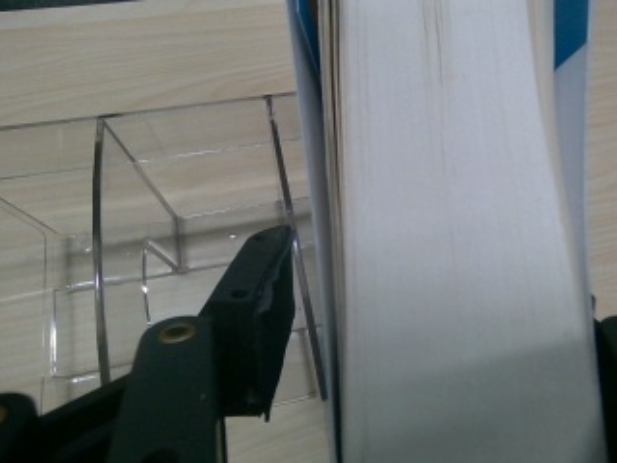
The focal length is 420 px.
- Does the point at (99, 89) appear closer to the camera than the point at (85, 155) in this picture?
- Nope
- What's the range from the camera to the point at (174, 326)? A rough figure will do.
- About 8 cm
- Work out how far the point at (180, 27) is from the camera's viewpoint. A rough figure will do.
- About 38 cm
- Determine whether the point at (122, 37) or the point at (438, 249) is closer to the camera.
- The point at (438, 249)
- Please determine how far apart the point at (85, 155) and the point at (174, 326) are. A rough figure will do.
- About 18 cm
